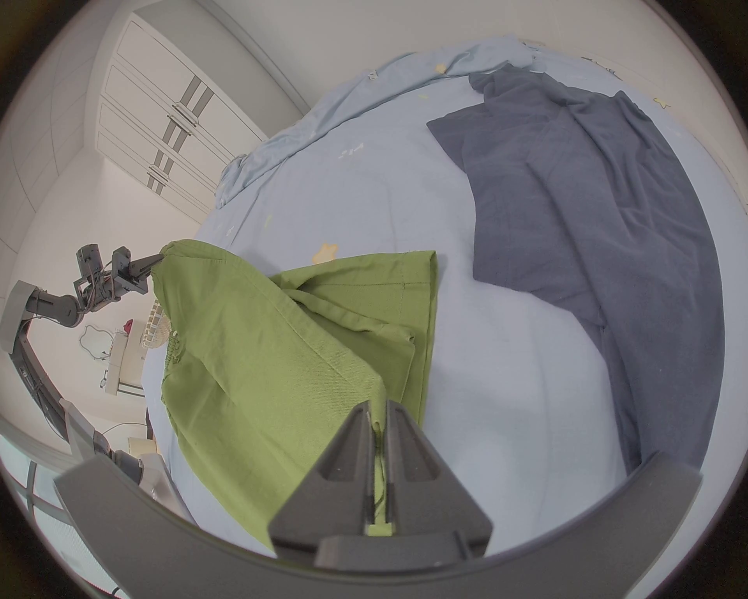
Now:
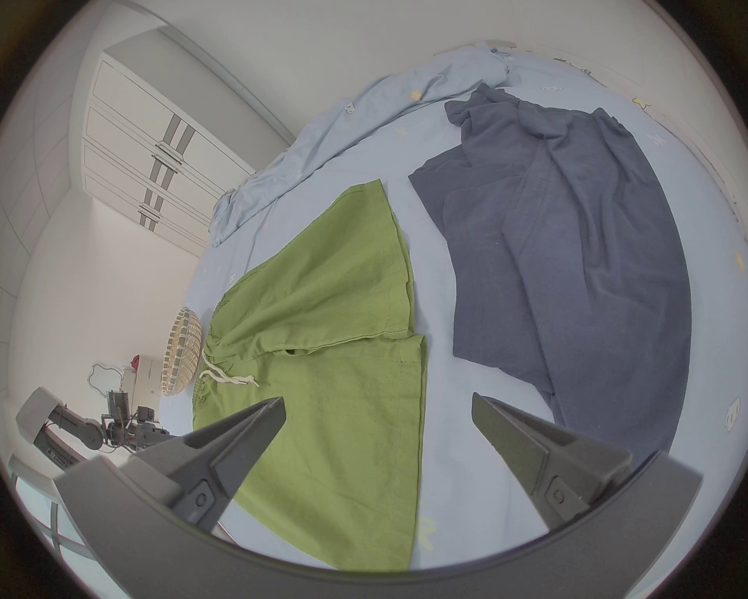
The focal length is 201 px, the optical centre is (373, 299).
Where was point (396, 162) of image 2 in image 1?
[415, 117]
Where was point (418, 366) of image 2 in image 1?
[428, 288]
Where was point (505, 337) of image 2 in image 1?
[539, 255]
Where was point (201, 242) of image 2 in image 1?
[207, 210]
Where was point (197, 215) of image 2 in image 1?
[205, 181]
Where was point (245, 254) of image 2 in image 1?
[247, 207]
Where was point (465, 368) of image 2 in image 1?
[488, 293]
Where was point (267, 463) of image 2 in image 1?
[227, 417]
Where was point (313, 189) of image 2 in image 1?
[326, 144]
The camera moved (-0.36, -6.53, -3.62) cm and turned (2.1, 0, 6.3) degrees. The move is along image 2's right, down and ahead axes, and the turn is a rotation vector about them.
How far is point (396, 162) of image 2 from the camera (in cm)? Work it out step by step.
Match in image 1: (415, 117)
Lens distortion: too large to triangulate
Depth by eye ≈ 32.2 cm
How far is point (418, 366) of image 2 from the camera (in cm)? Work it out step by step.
Match in image 1: (428, 288)
Lens distortion: small
With the camera's turn undone = (428, 288) rotated by (-2.1, 0, -6.3) degrees = (427, 289)
Shift in y = 289 - 366 = -77 px
Pixels from centre = 289 - 299 = -10 px
Depth = (focal length × move down - pixels from centre × move ahead) / shift = (201 × (-6.53) - (-10) × (-3.62)) / (-77) = (-1312.53 - 36.2) / (-77) = -1348.73 / (-77) = 17.5 cm
